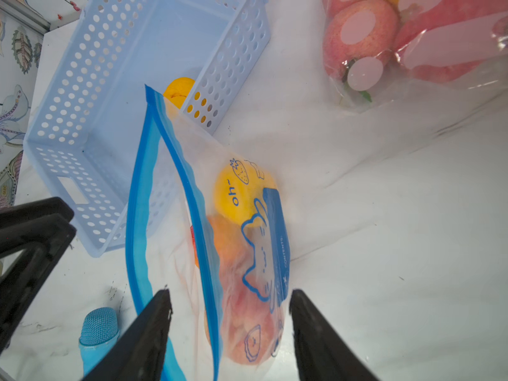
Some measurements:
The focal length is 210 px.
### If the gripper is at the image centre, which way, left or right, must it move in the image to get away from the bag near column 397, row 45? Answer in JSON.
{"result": "left"}

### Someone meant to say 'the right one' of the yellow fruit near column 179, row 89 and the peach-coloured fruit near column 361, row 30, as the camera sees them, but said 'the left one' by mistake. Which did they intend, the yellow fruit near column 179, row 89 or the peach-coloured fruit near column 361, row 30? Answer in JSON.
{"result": "the peach-coloured fruit"}

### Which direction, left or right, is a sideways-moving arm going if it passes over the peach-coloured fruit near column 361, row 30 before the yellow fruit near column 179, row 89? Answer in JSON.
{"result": "left"}

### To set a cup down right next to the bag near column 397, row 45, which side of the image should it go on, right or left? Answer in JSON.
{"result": "right"}

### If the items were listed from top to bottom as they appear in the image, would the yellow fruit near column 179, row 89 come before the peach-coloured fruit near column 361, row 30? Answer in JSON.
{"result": "no"}

